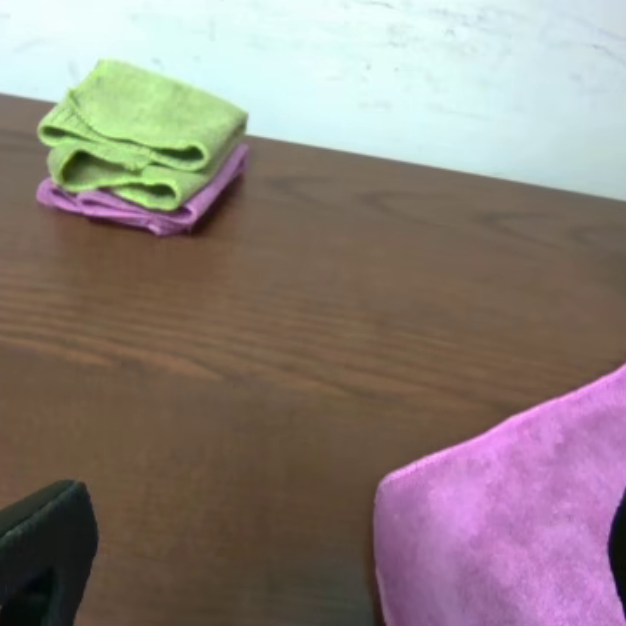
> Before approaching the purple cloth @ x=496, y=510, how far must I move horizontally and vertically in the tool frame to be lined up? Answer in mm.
75 right; 143 down
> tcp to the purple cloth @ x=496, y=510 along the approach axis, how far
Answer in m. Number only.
0.141
